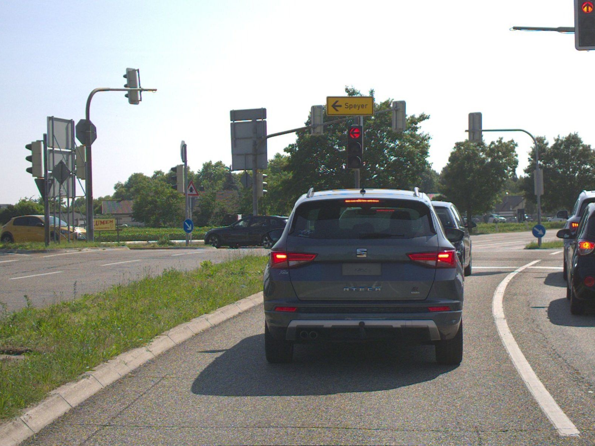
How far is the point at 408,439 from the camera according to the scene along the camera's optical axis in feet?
26.5

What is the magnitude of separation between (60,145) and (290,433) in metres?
34.4

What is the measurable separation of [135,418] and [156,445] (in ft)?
3.27

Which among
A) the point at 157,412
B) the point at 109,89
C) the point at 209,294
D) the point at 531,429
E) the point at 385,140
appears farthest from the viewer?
the point at 385,140

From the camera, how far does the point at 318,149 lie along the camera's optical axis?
7424 cm

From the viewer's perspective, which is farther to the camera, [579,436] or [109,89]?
[109,89]

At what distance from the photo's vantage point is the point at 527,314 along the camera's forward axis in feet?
54.6

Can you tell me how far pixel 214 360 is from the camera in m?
12.0

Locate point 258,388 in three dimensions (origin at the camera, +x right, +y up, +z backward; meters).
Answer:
(-0.31, -1.33, -10.24)

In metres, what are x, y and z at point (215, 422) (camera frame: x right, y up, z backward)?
(-0.56, -1.35, -8.72)

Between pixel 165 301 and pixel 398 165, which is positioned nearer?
pixel 165 301

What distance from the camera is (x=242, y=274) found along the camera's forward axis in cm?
2255

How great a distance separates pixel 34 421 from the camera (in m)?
8.21

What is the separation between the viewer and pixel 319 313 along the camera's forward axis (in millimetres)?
10848

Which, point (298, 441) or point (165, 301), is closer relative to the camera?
point (298, 441)

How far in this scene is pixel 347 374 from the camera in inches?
438

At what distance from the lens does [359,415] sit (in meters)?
8.94

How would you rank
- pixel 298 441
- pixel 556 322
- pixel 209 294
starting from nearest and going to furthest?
pixel 298 441, pixel 556 322, pixel 209 294

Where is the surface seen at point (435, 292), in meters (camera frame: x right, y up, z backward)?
(1.18, -0.59, -10.84)

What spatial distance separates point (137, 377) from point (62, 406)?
1.99 meters

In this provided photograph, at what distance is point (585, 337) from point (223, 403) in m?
6.07

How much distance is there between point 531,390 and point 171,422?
10.1ft

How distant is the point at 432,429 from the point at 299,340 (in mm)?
2800
